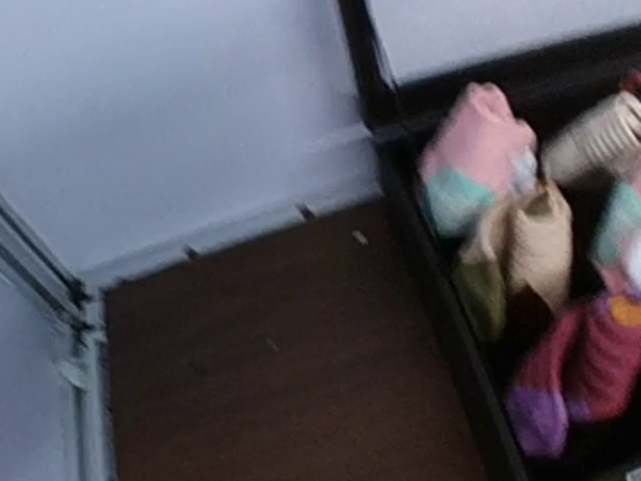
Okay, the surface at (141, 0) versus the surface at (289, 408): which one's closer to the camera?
The surface at (141, 0).
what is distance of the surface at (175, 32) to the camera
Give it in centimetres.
Roughly 33.6 cm.
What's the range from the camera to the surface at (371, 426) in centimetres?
Roughly 34.7 cm.
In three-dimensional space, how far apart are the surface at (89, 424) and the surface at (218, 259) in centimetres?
Roughly 16.3 cm.
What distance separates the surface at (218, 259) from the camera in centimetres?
Roughly 44.7 cm.
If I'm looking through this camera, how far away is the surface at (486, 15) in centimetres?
Roughly 36.1 cm.
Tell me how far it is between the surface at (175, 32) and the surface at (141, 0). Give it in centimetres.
Roughly 3.0 cm.
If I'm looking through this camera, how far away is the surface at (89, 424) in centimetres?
Roughly 42.2 cm.
